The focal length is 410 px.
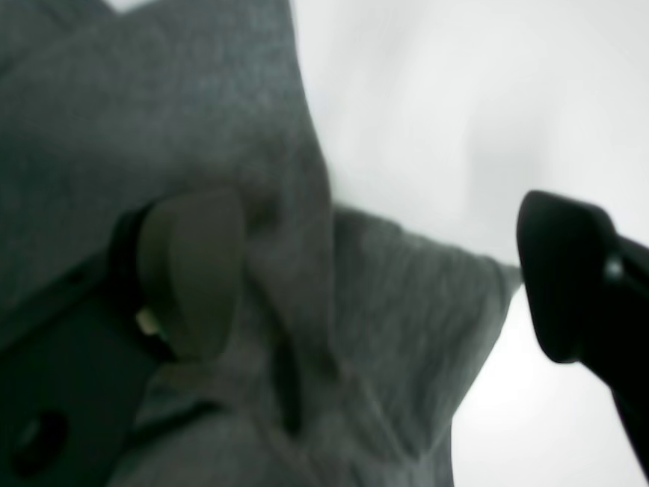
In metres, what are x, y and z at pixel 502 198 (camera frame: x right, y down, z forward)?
(0.097, -0.024, 0.212)

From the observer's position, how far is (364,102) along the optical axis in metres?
0.212

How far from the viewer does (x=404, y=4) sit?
21.8cm

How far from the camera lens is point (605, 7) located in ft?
0.739

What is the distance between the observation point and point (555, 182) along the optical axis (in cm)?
21.5

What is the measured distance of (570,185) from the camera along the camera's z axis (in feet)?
0.708

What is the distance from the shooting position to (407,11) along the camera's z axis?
0.217 metres

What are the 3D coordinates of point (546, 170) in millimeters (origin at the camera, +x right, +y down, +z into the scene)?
(124, -41, 215)

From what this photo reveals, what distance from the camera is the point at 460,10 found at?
21.9cm

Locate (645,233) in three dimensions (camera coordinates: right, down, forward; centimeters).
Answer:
(18.7, -0.6, 21.6)

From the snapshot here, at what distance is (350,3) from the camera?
0.710 ft

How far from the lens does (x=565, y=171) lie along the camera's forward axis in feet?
0.708
